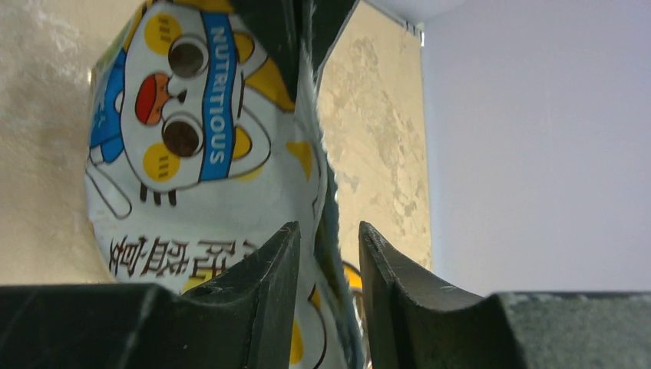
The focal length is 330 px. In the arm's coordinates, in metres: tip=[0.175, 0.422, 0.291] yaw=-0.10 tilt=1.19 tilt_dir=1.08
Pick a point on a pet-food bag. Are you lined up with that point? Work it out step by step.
Pet-food bag: at (209, 171)
Going straight down, the gripper lands at: (327, 248)
Offset right in the picture ≈ -0.027 m
Offset up in the picture ≈ 0.045 m
Picture right, in the arm's axes = (cos(yaw), sin(yaw)) = (cos(-0.10), sin(-0.10)) = (0.995, -0.100)
Picture up, in the arm's axes = (-sin(yaw), cos(yaw)) = (0.100, 0.995)
Move = offset right × picture right + offset up × picture up = -0.027 × (0.995, -0.100) + 0.045 × (0.100, 0.995) = (-0.022, 0.047) m
New position = tip + move = (0.175, 0.422) + (-0.022, 0.047) = (0.153, 0.469) m
Length of the move = √((-0.022)² + 0.047²) = 0.052 m
Lined up (within 0.02 m)? 0.052 ≥ 0.02, so no
